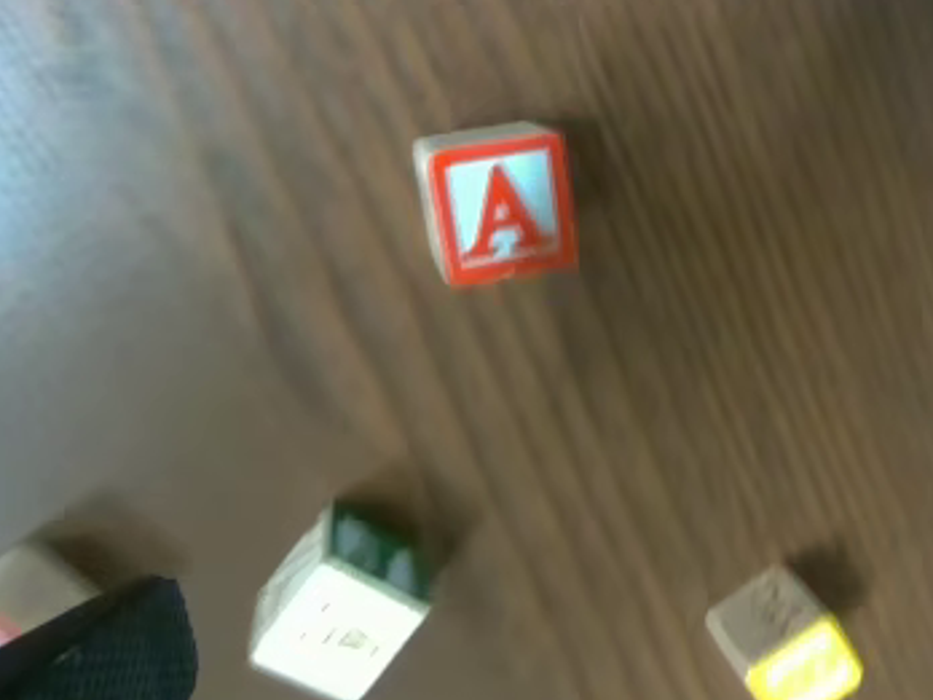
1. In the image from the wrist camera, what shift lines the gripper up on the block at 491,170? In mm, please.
left: 19 millimeters; up: 18 millimeters
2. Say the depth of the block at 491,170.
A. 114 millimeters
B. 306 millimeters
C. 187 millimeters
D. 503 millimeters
C. 187 millimeters
